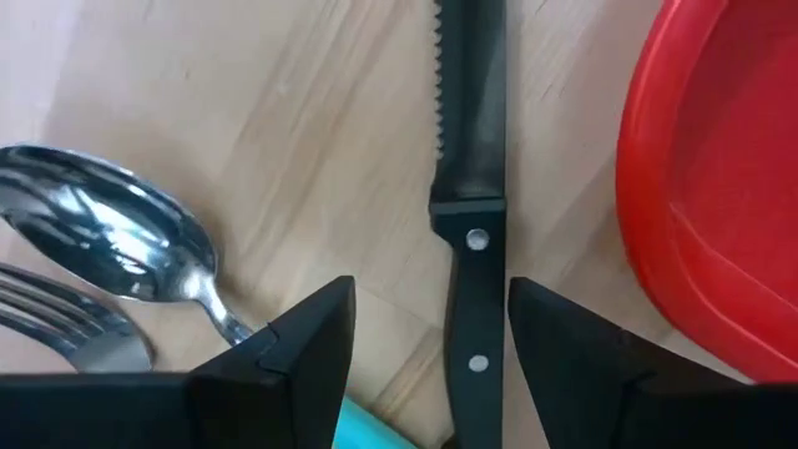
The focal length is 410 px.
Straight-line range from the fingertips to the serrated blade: 52 mm.
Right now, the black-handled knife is 13 mm from the gripper tips.
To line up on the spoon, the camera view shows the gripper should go up.
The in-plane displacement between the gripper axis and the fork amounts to 116 mm left and 14 mm down.
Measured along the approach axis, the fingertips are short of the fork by 6 mm.
